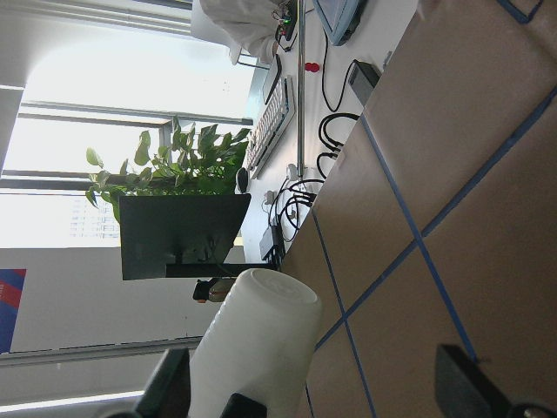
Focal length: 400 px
pixel (x=519, y=257) observed depth = 37cm
farther of pixel (x=517, y=156) and pixel (x=286, y=115) = pixel (x=286, y=115)
deeper of pixel (x=331, y=330) and pixel (x=274, y=236) = pixel (x=274, y=236)
deeper object, pixel (x=514, y=37) vs pixel (x=379, y=380) = pixel (x=379, y=380)
